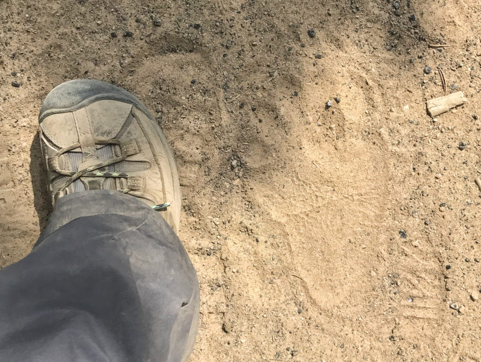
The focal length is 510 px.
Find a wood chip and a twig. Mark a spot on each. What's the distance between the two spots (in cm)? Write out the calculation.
Wood chip: pixel (445, 103), depth ≈ 45.3 cm
Twig: pixel (442, 79), depth ≈ 45.6 cm
Gap across the image ≈ 2.2 cm
Depth gap = 45.6 - 45.3 = 0.3 cm
Distance = sqrt(gap across the image^2 + depth gap^2) = sqrt(2.2^2 + 0.3^2) = 2.2 cm
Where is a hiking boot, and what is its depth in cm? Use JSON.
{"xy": [107, 147], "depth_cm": 43.2}
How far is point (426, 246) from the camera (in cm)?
44.5
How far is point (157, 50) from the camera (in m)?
0.444
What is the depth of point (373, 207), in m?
0.445
